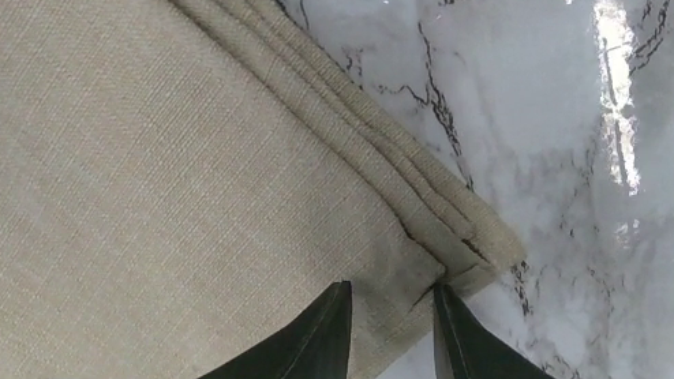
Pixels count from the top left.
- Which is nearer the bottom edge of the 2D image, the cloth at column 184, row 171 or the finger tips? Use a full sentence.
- The finger tips are closer to the bottom edge than the cloth at column 184, row 171.
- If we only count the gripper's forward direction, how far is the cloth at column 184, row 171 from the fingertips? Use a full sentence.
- Along where the gripper points, the separation between its tips and the cloth is 2.6 cm.
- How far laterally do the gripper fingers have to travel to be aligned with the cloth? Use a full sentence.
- Laterally, the cloth lies away from the gripper tips by 5.8 cm to the left.
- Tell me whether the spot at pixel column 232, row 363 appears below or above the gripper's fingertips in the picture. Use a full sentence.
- In the picture, the spot at pixel column 232, row 363 is below the gripper's fingertips.
